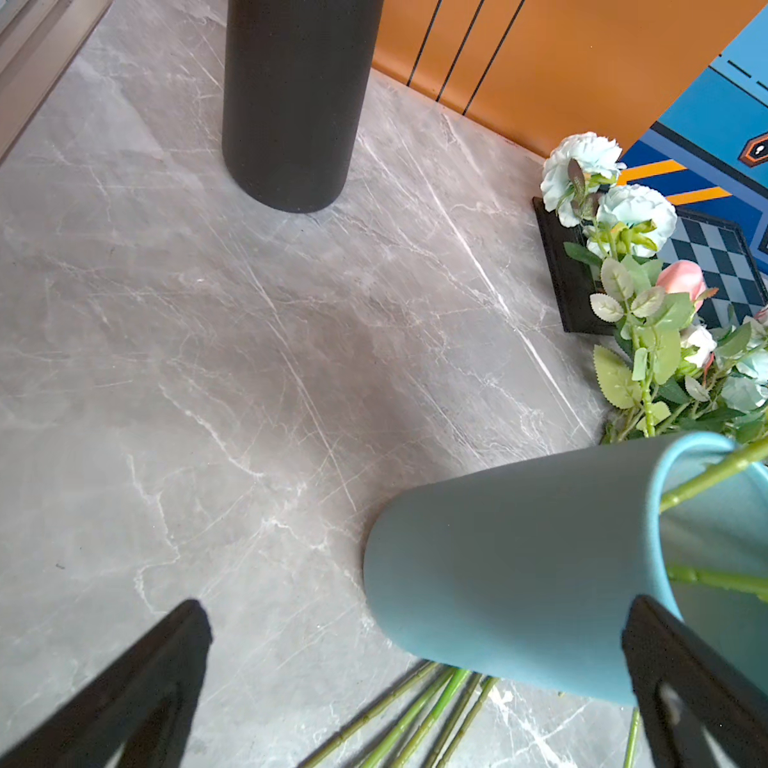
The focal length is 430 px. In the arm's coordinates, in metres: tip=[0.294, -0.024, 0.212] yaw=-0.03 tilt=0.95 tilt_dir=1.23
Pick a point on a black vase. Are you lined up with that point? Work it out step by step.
Black vase: at (299, 46)
Going straight down, the gripper lands at: (292, 596)
Gap right in the image ≈ -0.046 m
Gap up in the image ≈ 0.270 m
Image right, in the arm's axes = (cos(yaw), sin(yaw)) = (cos(-0.03), sin(-0.03)) = (1.000, -0.030)
Image up, in the arm's axes = (-sin(yaw), cos(yaw)) = (0.030, 1.000)
Move = gap right × image right + gap up × image up = -0.046 × (1.000, -0.030) + 0.270 × (0.030, 1.000) = (-0.038, 0.271) m
New position = tip + move = (0.294, -0.024) + (-0.038, 0.271) = (0.256, 0.247) m
Distance to move = √((-0.038)² + 0.271²) = 0.274 m
Lined up (within 0.02 m)? 0.274 ≥ 0.02, so no
